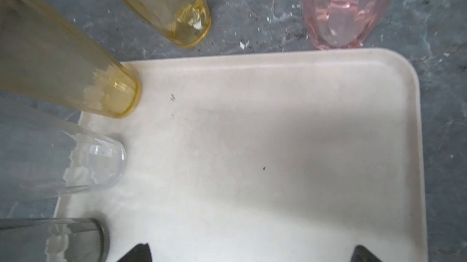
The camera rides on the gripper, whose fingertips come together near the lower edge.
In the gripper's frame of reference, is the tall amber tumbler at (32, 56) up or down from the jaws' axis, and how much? up 0.067 m
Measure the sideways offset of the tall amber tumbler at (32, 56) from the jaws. left 0.169 m
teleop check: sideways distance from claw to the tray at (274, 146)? right 0.026 m
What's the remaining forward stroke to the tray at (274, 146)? approximately 0.120 m
